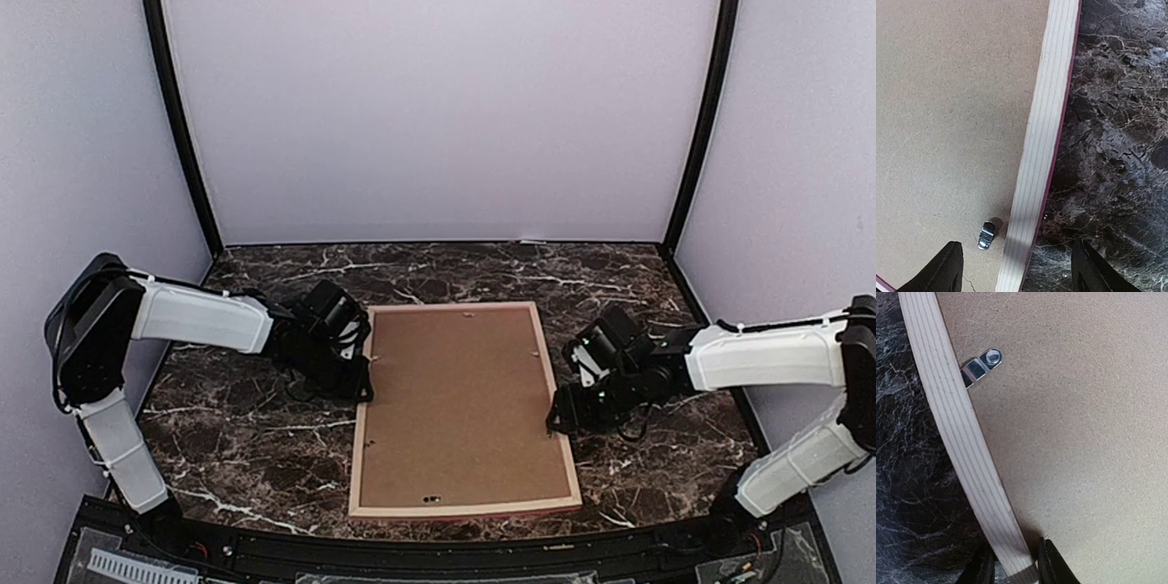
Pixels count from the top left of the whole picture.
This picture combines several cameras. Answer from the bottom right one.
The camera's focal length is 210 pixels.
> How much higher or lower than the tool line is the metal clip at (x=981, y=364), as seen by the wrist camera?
The up/down offset of the metal clip at (x=981, y=364) from the tool axis, in the gripper frame, is 8.2 cm up.
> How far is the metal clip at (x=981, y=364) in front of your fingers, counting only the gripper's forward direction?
The forward offset of the metal clip at (x=981, y=364) from the gripper's fingertips along the tool axis is 2.8 cm.
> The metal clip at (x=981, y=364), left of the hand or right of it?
Relative to the gripper, the metal clip at (x=981, y=364) is on the left.
